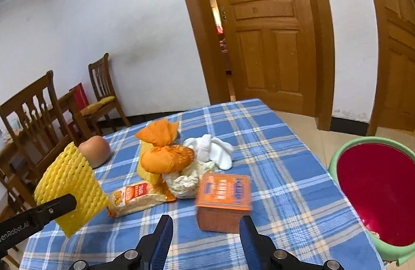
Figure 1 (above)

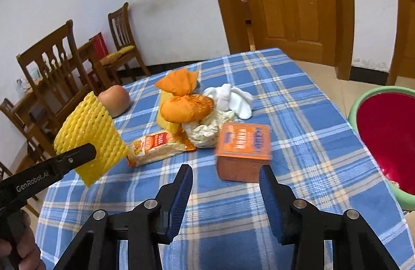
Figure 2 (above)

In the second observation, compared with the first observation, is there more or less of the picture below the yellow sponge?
more

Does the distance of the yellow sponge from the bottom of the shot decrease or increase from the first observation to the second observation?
increase

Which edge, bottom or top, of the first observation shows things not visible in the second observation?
top

